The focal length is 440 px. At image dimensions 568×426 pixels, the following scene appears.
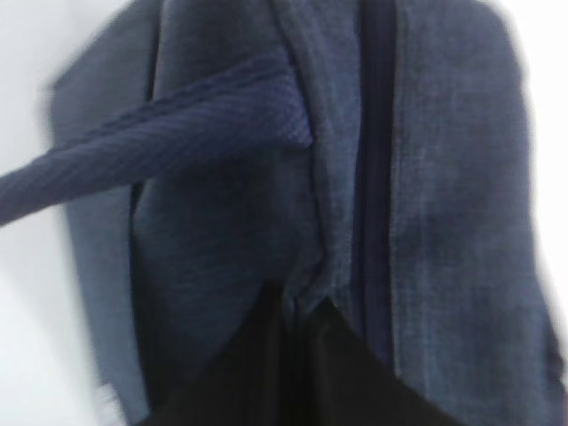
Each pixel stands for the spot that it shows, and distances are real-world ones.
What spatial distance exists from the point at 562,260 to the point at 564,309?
0.049 metres

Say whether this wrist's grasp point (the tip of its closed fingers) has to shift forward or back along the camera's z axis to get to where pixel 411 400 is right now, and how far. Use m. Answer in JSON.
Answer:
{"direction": "back", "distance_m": 0.052}

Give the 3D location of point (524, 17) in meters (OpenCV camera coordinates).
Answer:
(0.226, -0.171, 0.414)

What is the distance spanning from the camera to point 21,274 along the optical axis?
0.229 metres

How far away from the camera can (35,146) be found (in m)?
0.232

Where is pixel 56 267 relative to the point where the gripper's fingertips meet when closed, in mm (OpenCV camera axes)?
(-125, 2, 116)

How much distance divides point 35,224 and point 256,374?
20.2 cm

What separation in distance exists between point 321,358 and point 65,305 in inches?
8.02

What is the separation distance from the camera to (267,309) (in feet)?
0.326

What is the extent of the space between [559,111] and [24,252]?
47.0 centimetres

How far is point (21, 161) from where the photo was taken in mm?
229

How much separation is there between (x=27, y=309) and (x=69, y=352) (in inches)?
1.27

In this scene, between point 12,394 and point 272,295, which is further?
point 12,394

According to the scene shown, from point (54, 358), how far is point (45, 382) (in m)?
0.013

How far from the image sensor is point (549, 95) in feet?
1.408

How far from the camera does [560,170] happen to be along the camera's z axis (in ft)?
1.424

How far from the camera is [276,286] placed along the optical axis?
116 millimetres

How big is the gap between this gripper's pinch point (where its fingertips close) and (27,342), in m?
0.180

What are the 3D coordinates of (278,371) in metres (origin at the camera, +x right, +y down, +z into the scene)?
(-0.001, 0.032, 0.080)

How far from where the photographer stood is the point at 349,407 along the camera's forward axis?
0.214 ft

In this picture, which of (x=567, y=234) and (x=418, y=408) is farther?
(x=567, y=234)

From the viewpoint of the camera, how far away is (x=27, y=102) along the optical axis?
231mm

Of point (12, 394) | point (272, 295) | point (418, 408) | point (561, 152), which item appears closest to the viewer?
point (418, 408)

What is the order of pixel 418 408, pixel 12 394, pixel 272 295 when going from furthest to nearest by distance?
pixel 12 394
pixel 272 295
pixel 418 408

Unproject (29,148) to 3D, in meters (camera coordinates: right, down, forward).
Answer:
(-0.133, -0.026, 0.231)

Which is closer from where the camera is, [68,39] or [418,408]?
[418,408]

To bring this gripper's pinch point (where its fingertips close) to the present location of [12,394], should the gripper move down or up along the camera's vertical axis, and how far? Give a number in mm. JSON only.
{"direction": "down", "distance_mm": 66}
